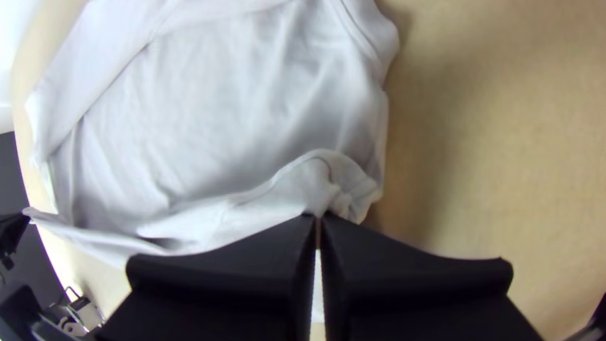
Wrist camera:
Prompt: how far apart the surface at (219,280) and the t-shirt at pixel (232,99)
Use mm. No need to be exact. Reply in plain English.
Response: It's about 160mm.

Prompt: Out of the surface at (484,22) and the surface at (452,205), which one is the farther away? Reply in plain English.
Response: the surface at (452,205)

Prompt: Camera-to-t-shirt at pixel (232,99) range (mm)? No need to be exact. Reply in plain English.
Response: Around 181mm.

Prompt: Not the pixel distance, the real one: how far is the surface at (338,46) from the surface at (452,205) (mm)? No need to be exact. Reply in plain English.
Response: Best guess: 124mm.

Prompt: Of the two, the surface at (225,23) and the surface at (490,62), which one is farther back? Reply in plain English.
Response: I'd go with the surface at (225,23).

